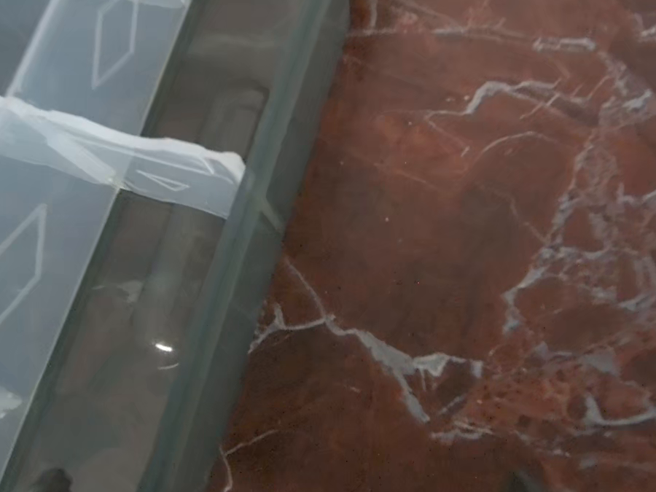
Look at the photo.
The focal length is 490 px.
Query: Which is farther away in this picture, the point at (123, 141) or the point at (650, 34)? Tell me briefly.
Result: The point at (650, 34), by depth.
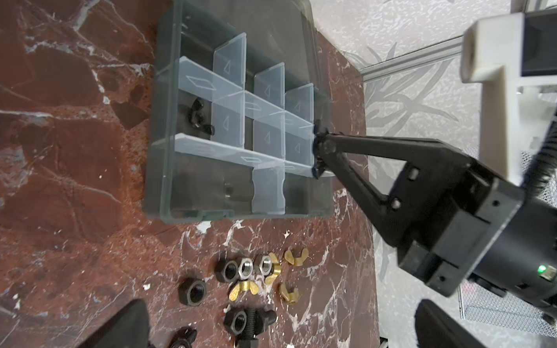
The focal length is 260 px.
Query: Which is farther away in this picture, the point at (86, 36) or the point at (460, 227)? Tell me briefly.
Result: The point at (86, 36), by depth.
